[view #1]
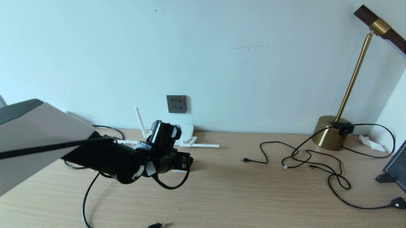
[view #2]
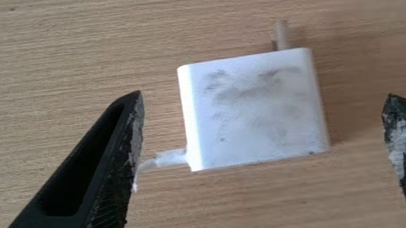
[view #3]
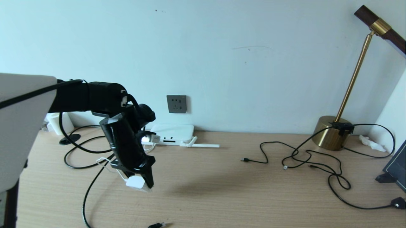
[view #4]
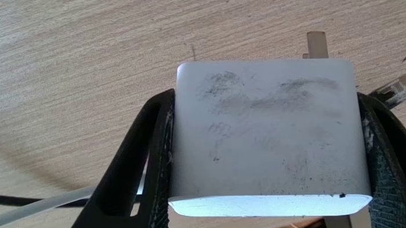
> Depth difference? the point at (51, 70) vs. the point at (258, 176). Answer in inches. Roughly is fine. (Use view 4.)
4
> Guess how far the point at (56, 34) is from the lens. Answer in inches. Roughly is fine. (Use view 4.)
7
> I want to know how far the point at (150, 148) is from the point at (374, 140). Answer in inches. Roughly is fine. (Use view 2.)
5
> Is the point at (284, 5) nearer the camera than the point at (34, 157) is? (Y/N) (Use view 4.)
Y
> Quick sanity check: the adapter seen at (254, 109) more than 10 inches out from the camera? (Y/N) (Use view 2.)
N
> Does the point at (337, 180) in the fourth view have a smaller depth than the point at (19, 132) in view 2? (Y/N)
Y
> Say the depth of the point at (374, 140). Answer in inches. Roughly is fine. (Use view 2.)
8
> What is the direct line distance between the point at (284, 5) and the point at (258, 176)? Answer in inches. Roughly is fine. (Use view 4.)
5
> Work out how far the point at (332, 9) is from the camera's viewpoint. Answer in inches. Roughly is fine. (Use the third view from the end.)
8
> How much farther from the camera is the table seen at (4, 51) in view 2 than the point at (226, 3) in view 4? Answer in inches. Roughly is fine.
1
